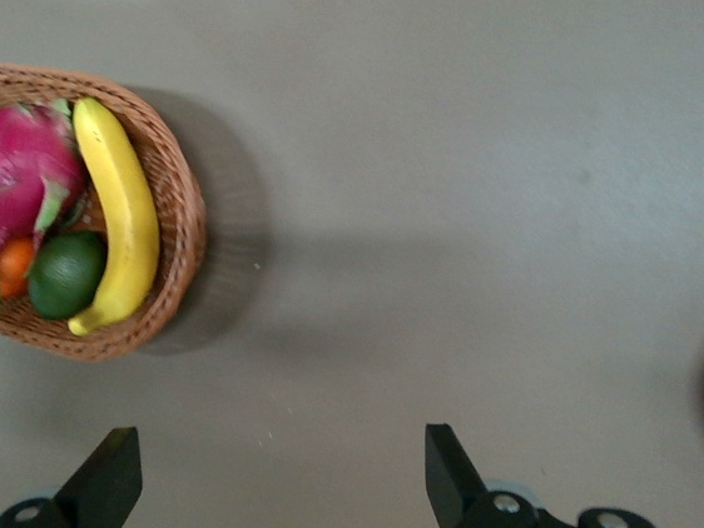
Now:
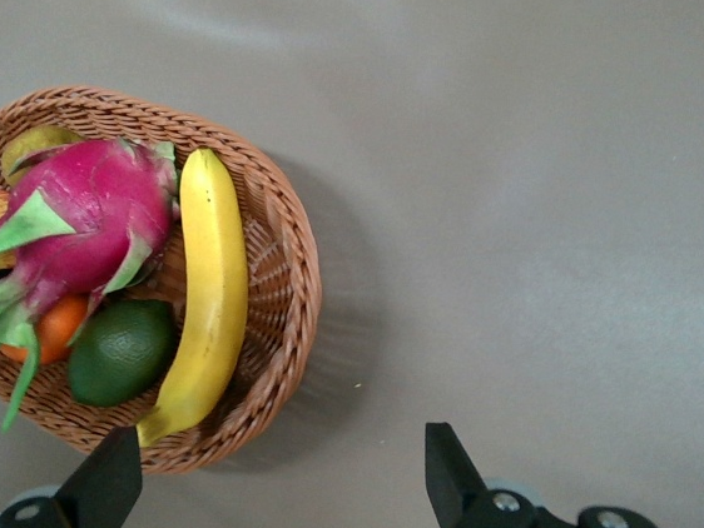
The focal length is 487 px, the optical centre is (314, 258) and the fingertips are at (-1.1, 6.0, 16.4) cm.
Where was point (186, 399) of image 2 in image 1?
[115, 296]
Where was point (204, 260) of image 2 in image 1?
[109, 189]
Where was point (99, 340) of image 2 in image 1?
[43, 267]
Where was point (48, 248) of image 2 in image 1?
out of view
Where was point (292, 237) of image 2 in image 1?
[164, 156]
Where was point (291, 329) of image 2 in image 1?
[178, 229]
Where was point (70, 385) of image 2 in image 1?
[35, 308]
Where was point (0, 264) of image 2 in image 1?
out of view
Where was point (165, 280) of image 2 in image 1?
[97, 215]
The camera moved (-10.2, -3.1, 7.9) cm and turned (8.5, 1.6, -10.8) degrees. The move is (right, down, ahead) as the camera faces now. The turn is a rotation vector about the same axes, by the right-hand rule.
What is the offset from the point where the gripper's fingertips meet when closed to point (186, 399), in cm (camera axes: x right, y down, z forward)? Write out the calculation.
Same point in image 1: (115, 296)
Lens distortion: small
With the camera's turn undone = (115, 296) rotated by (-8.5, -1.6, 10.8) degrees = (85, 330)
Parallax in x = 85 - 186 = -101 px
Pixels from centre = 85 - 314 = -229 px
Depth = (focal length × move right - pixels from centre × move ahead) / parallax = (487 × (-10.2) - (-229) × 7.9) / (-101) = (-4967.4 - (-1809.1)) / (-101) = -3158.3 / (-101) = 31.3 cm
Right of the camera = (x - centre x) × depth / focal length = (186 - 314) × 31.3 / 487 = -8.2 cm
Down from the camera = (y - centre y) × depth / focal length = (399 - 258) × 31.3 / 487 = 9.1 cm
From the fingertips = (right, down, depth) - fingertips = (-8.2, 9.1, 31.3) - (-1.1, 6.0, 16.4) = (-7.1, 3.1, 14.9) cm
Is that point where the fingertips would close? no
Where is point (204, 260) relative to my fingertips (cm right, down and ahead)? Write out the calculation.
Same point in image 1: (109, 189)
Lens distortion: small
With the camera's turn undone = (109, 189) rotated by (-8.5, -1.6, 10.8) degrees = (106, 223)
Parallax in x = 106 - 204 = -98 px
Pixels from centre = 106 - 314 = -208 px
Depth = (focal length × move right - pixels from centre × move ahead) / parallax = (487 × (-10.2) - (-208) × 7.9) / (-98) = (-4967.4 - (-1643.2)) / (-98) = -3324.2 / (-98) = 33.9 cm
Right of the camera = (x - centre x) × depth / focal length = (204 - 314) × 33.9 / 487 = -7.7 cm
Down from the camera = (y - centre y) × depth / focal length = (260 - 258) × 33.9 / 487 = 0.1 cm
From the fingertips = (right, down, depth) - fingertips = (-7.7, 0.1, 33.9) - (-1.1, 6.0, 16.4) = (-6.6, -5.9, 17.5) cm
Is that point where the fingertips would close? no
